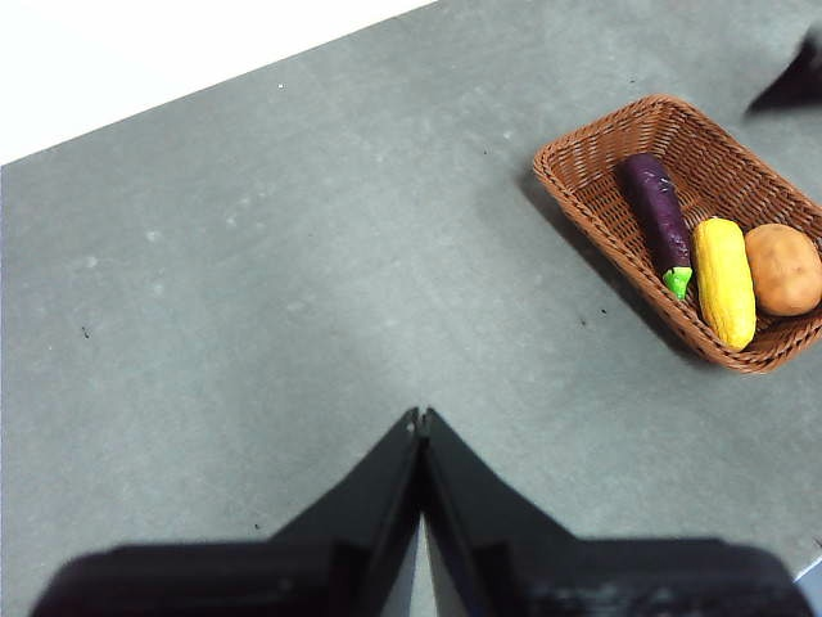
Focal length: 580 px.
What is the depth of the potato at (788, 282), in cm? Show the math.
Real size ~ 8.7 cm
Endpoints: (776, 224), (796, 315)
Size in the image = sqrt((796 - 776)**2 + (315 - 224)**2) = 93 px
Depth = focal length * real size / size in the image = 580 * 8.7 / 93 = 54.3 cm
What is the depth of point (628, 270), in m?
0.532
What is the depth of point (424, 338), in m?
0.551
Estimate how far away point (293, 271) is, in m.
0.596
